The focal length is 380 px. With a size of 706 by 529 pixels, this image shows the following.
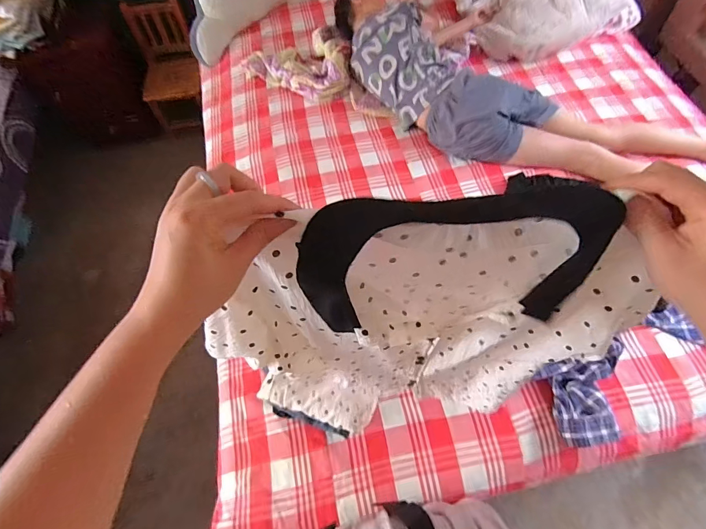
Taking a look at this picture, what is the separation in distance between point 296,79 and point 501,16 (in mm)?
796

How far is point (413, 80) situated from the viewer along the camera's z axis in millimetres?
1267

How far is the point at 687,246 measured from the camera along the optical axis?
0.269m

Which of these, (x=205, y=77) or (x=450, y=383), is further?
(x=205, y=77)

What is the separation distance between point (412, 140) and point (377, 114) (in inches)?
7.10

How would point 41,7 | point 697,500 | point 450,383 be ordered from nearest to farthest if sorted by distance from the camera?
point 450,383, point 697,500, point 41,7

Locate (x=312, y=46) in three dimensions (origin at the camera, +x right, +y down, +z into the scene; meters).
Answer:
(-0.164, -0.877, 1.542)

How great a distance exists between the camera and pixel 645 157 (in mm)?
1218

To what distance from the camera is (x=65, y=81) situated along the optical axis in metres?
1.616

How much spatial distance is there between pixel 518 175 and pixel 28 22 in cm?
188.3

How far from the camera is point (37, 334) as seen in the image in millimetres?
1620

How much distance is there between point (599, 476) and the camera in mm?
1226

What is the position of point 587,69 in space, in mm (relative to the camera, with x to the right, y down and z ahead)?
(856, -715, 1402)

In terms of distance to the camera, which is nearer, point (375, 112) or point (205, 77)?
point (375, 112)

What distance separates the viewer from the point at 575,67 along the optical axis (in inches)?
55.81

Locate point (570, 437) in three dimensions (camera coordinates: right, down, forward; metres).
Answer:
(0.467, 0.372, 0.824)

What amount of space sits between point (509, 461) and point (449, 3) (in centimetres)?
170.3

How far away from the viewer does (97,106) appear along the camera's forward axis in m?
1.739

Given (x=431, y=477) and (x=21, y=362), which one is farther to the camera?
(x=21, y=362)

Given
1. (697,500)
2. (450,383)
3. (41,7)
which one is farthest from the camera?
(41,7)

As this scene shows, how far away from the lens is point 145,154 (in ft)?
6.396

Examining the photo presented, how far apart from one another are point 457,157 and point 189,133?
1490 millimetres

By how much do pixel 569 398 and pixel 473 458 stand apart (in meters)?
0.252
